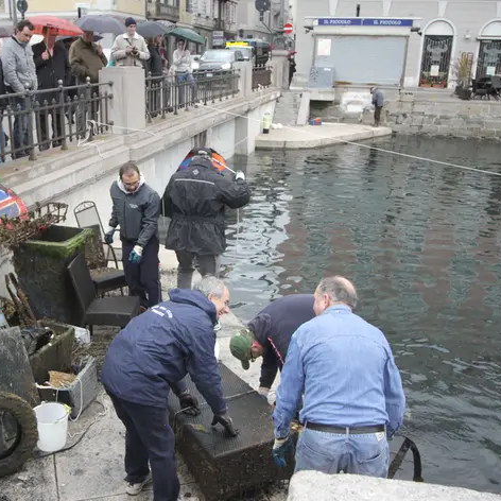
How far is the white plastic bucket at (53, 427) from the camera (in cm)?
450.0
